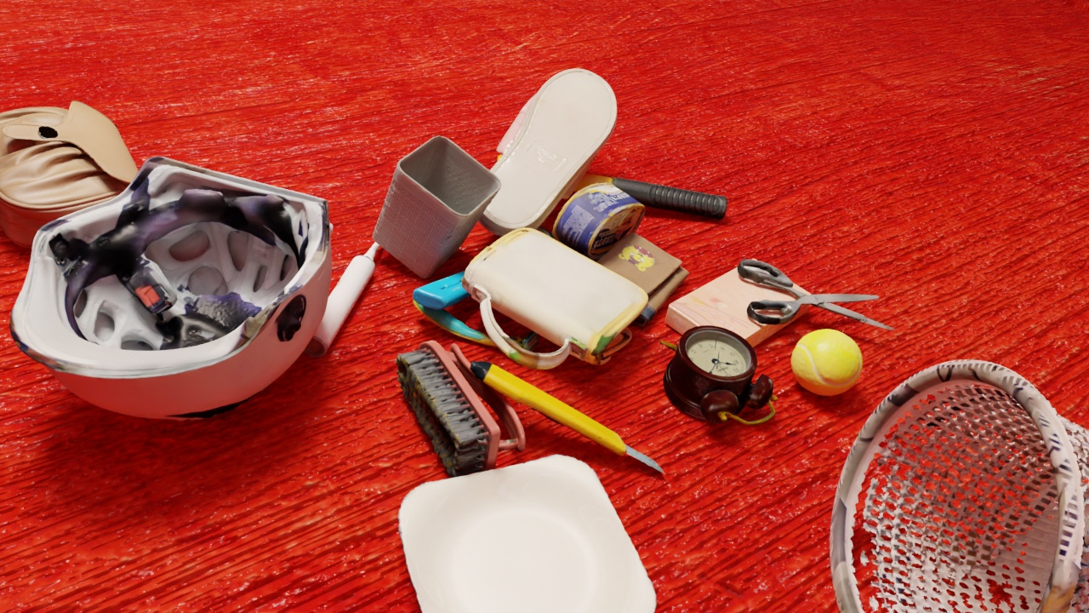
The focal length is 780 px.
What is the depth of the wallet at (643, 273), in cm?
86.4
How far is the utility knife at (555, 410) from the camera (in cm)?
67.3
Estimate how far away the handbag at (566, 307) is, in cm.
76.1
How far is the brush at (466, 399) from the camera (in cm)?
67.5
